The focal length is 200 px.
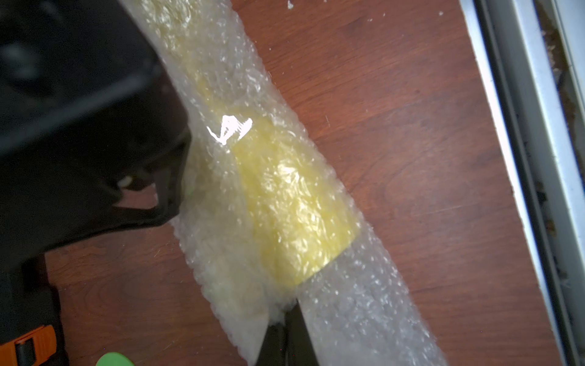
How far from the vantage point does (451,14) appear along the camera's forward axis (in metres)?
0.133

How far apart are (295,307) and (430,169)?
0.401 ft

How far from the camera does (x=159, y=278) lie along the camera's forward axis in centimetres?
20.2

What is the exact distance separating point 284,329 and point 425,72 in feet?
0.540

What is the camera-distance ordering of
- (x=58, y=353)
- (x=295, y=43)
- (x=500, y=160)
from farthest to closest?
(x=58, y=353) > (x=295, y=43) > (x=500, y=160)

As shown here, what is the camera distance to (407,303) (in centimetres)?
14.3

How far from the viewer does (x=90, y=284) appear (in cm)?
22.9

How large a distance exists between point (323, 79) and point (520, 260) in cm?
17.0

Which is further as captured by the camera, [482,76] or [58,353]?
[58,353]

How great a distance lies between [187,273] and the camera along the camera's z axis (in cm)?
19.2

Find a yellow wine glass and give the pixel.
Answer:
(294, 206)

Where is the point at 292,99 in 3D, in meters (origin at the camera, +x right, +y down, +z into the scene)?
(0.003, -0.063, 0.161)

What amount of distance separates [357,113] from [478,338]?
0.162 meters

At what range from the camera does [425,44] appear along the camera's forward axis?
137 mm

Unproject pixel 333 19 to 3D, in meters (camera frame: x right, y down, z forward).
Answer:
(0.033, -0.116, 0.151)

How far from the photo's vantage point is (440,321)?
5.49 inches

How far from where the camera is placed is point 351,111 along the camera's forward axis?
0.493ft
